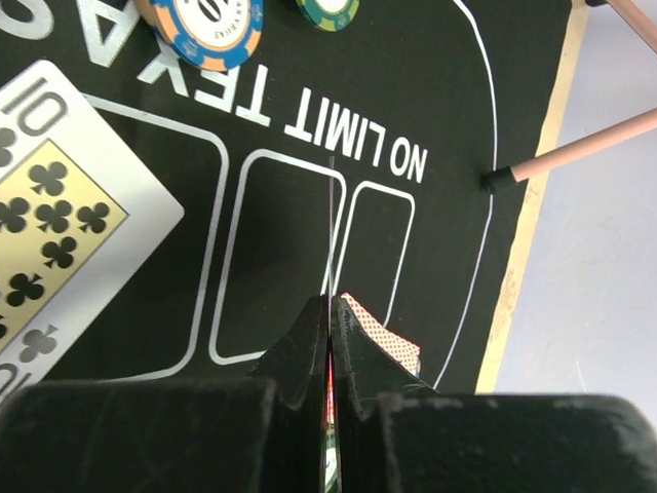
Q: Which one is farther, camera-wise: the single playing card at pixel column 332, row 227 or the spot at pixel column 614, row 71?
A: the spot at pixel column 614, row 71
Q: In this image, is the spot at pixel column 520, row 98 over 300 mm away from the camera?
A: yes
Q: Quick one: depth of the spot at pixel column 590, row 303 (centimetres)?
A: approx. 53 cm
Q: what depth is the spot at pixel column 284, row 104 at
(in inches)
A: approx. 7 in
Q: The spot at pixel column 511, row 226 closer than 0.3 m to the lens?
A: no
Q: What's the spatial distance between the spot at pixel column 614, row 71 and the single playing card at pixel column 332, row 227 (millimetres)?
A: approx. 494 mm
